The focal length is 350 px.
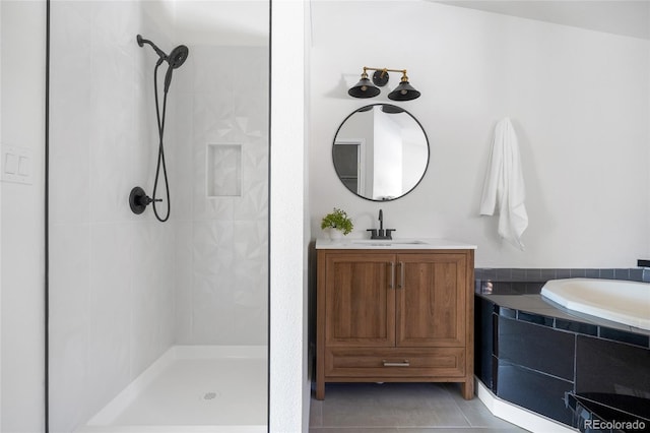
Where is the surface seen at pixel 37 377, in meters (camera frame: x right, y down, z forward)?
(-0.98, 0.55, 1.20)

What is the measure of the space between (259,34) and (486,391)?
235cm

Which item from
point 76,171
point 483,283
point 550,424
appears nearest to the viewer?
point 76,171

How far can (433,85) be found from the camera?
264 centimetres

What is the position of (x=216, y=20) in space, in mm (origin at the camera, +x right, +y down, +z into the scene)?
(-569, -1028, 1856)

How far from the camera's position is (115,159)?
5.36ft

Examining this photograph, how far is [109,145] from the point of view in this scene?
160cm

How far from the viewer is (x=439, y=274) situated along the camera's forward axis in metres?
2.10

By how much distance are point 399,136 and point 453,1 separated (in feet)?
3.46

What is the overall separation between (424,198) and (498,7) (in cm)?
148

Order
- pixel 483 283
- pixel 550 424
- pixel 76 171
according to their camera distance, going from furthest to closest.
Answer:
1. pixel 483 283
2. pixel 550 424
3. pixel 76 171

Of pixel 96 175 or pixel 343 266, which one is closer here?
pixel 96 175

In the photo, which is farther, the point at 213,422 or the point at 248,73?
the point at 248,73

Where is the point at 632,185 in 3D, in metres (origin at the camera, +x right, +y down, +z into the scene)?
(2.31, -0.23, 2.66)

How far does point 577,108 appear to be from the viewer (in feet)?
8.70

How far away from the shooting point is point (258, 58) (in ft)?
6.11

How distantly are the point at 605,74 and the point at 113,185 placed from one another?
11.1ft

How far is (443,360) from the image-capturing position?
2102mm

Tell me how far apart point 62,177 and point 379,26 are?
2.27m

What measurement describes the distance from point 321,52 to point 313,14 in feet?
0.89

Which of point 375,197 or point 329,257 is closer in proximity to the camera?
point 329,257

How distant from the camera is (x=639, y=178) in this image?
2.66 m

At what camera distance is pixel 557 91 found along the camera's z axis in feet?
8.69
